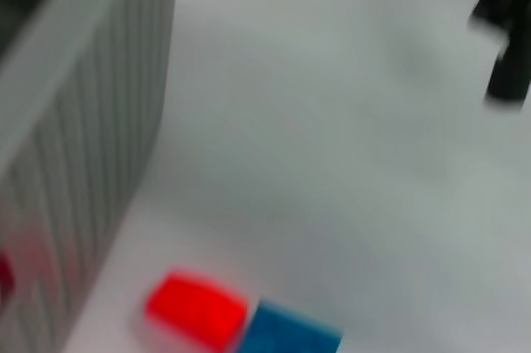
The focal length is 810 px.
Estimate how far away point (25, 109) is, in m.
0.136
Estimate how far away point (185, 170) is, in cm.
31.9
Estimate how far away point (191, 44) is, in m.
0.356
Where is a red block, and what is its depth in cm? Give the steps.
Pixel: (203, 311)
Opposite edges: (159, 286), (239, 331)
Apparent size = √((239 - 159)² + (331 - 286)²) = 92 px
Real size ≈ 3.2 cm
Distance from the camera = focal length × real size / apparent size = 810 × 3.2 / 92 = 28.2 cm
